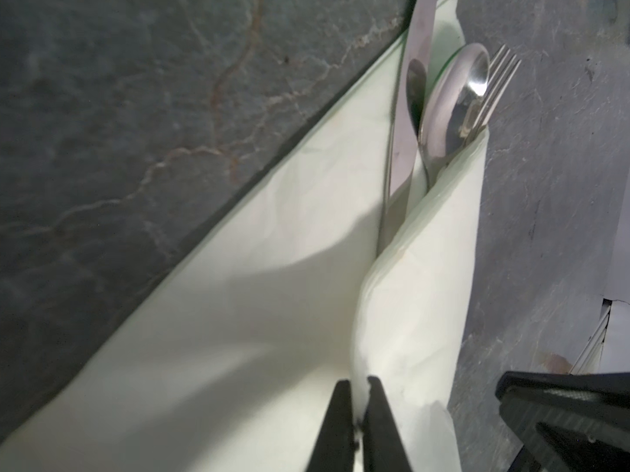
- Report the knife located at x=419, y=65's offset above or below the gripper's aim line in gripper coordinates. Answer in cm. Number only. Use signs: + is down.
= -9.1
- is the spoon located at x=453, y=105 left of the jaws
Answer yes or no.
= No.
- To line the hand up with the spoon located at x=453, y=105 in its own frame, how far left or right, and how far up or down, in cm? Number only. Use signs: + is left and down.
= [-4.0, -7.8]
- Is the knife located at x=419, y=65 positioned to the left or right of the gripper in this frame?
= right
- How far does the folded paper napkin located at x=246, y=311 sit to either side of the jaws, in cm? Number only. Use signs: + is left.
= 3.0
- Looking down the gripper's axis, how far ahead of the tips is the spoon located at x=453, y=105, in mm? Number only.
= 57
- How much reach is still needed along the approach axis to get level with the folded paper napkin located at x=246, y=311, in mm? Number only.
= 6
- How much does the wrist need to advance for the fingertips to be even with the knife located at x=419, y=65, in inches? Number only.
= 2.6
